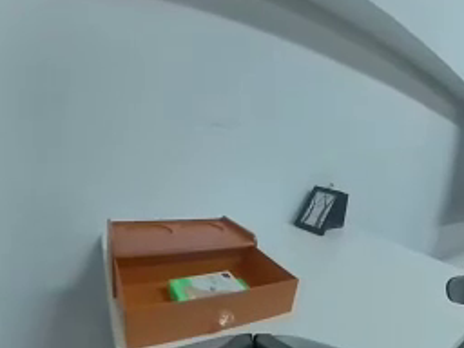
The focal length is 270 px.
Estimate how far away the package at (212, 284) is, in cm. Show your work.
Real span ≈ 12.8 cm
Endpoints: (168, 292), (242, 280)
Span in pixels = √((242 − 168)² + (292 − 280)²) = 75 px
Depth = focal length × real span / span in pixels = 270 × 12.8 / 75 = 46.1 cm
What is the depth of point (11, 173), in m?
0.53
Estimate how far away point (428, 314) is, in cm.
46.2
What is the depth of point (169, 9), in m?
0.63
